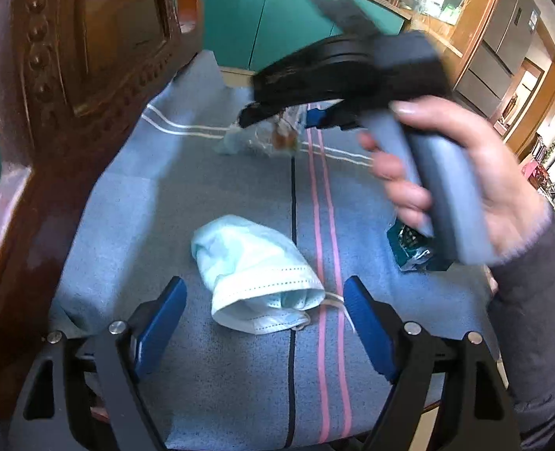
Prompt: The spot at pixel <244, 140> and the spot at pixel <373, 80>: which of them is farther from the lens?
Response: spot at pixel <244, 140>

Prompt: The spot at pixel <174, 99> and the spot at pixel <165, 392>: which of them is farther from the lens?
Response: spot at pixel <174, 99>

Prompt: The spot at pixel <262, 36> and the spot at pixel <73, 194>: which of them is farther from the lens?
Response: spot at pixel <262, 36>

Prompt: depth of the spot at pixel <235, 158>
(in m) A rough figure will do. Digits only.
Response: 0.21

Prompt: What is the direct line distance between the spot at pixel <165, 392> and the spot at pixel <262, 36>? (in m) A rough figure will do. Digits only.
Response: 1.54

